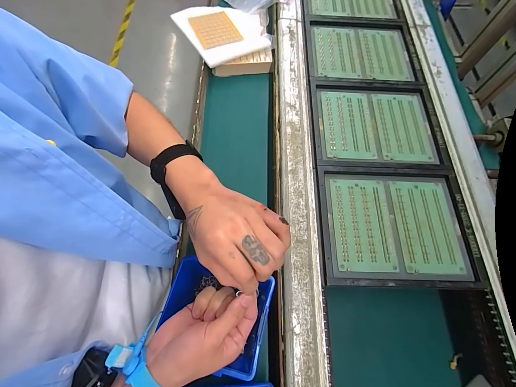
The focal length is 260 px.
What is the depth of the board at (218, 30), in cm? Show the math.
Endpoints: (188, 18), (243, 39)
Physical span ≈ 12.7 cm
Span in pixels = √((243 − 188)² + (39 − 18)²) = 59 px
Depth = focal length × physical span ÷ span in pixels = 260 × 12.7 ÷ 59 = 56.0 cm
